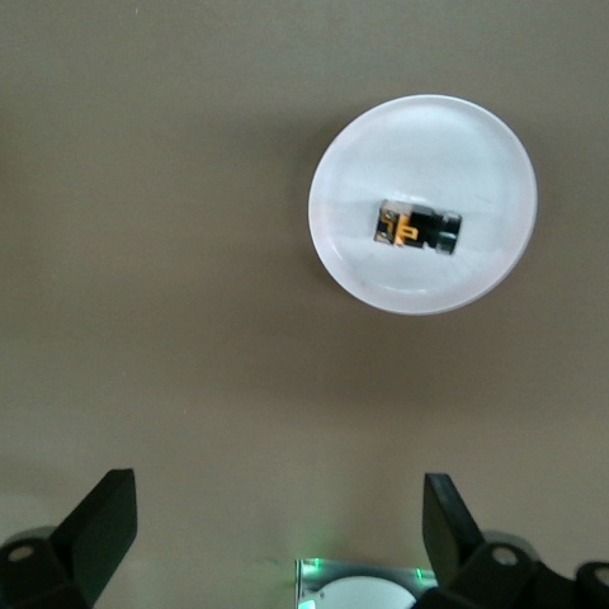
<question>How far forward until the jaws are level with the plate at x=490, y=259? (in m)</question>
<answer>0.272 metres</answer>
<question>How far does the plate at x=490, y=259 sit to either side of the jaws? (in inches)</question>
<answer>right: 6.5 inches</answer>
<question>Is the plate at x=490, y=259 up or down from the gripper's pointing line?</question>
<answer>up</answer>
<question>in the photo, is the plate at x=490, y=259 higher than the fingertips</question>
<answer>yes</answer>
